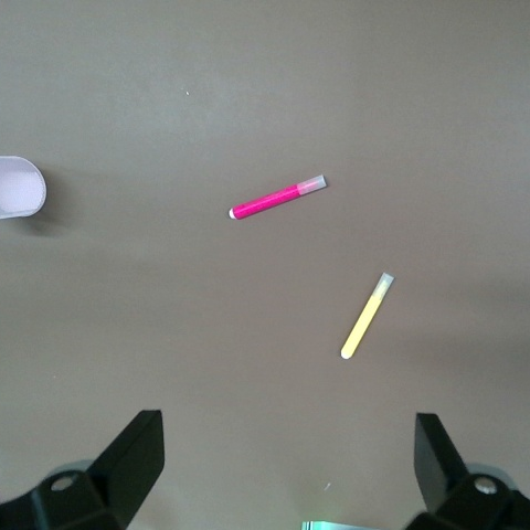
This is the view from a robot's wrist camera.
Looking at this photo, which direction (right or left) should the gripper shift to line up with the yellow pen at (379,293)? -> right
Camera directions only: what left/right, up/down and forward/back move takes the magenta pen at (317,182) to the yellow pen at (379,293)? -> 8.3cm right / 14.5cm down / 2.3cm forward
